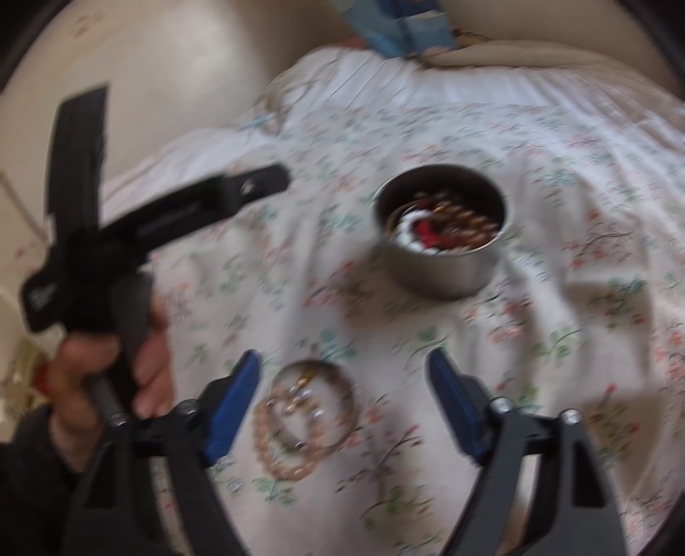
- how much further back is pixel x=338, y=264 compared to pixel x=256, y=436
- Approximately 69 mm.
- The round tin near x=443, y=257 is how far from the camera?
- Maybe 139 mm.
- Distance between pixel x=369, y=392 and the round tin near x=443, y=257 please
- It's about 89 mm.
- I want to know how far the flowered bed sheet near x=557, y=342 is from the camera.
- About 110 mm.
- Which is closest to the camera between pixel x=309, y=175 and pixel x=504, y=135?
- Looks like pixel x=504, y=135.
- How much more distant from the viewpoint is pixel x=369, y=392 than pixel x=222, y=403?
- 72 mm.
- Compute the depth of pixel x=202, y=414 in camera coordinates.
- About 69 mm.
